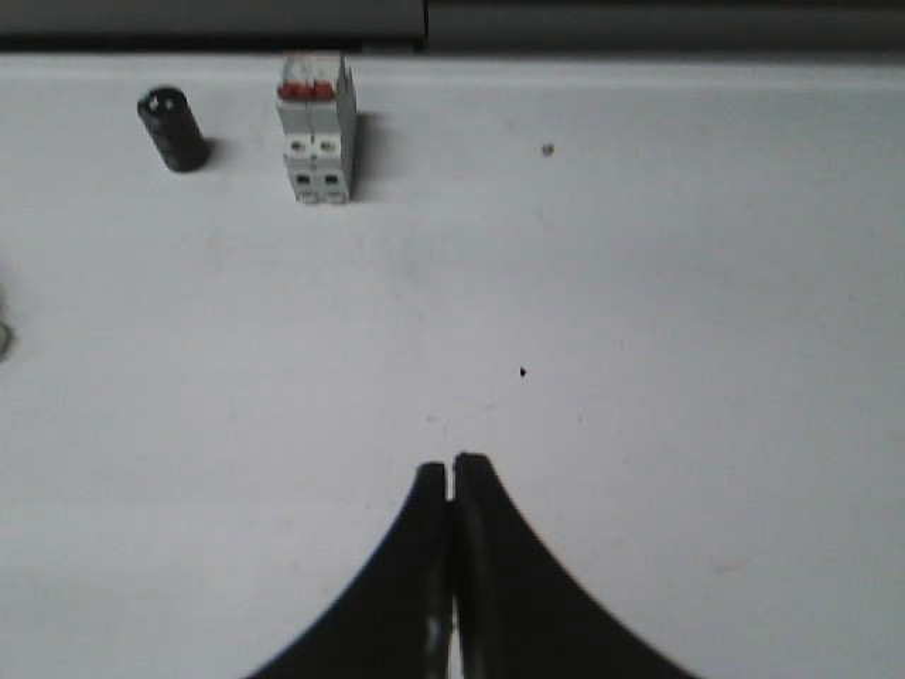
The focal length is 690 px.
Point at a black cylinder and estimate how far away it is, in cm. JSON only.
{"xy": [164, 112], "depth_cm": 43.3}
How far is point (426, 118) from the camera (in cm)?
49.7
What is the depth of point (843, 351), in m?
0.399
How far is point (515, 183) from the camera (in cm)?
46.7
